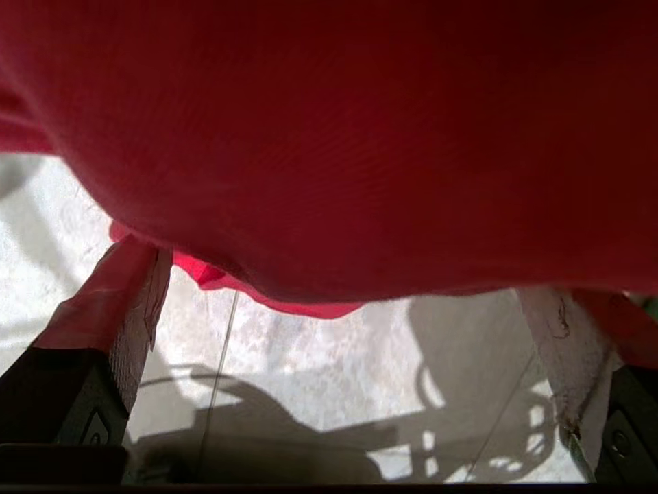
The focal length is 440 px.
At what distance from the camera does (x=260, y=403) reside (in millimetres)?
467

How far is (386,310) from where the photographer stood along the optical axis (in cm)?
44.6

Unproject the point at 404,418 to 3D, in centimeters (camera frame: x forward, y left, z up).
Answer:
(50.3, -8.4, -19.2)

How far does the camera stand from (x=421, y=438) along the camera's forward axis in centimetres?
51.9

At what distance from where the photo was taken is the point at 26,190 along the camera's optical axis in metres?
0.350

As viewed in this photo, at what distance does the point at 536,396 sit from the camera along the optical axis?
518 mm

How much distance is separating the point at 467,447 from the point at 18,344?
49.9 cm

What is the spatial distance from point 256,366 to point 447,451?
0.853 feet

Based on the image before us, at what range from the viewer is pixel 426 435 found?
51.8cm

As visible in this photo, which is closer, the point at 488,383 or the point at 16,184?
the point at 16,184

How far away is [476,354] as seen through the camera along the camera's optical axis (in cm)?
48.3

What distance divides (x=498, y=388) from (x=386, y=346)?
0.487ft

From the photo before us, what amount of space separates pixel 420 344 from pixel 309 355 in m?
0.116

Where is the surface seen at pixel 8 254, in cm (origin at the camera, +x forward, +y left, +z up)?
(36.6, 27.7, -0.6)

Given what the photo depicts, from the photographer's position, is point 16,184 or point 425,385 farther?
point 425,385

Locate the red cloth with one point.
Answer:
[342,138]

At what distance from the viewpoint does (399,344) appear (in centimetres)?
46.4
